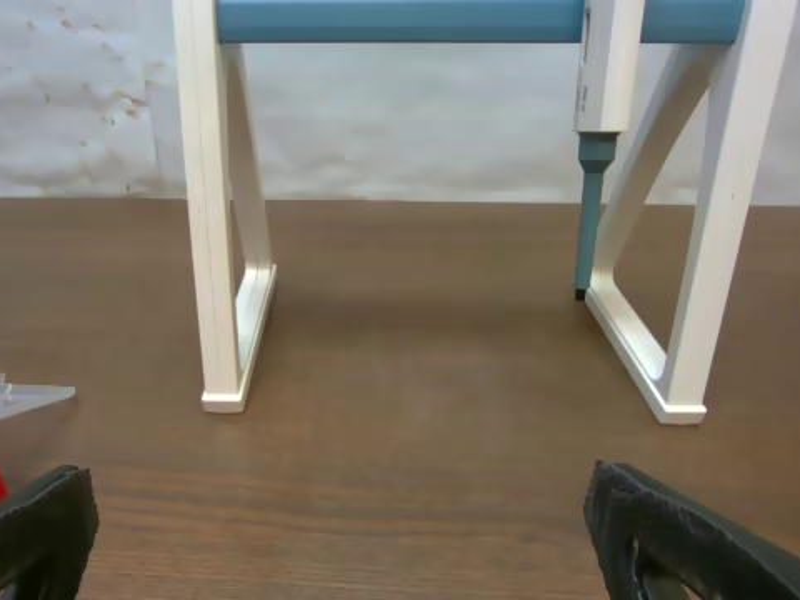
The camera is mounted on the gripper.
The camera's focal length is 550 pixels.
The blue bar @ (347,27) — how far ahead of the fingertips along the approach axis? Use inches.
The blue bar @ (347,27) is 9.2 inches ahead.

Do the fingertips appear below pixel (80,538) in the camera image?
No.

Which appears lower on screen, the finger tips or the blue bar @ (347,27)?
In the camera image, the finger tips appear lower than the blue bar @ (347,27).

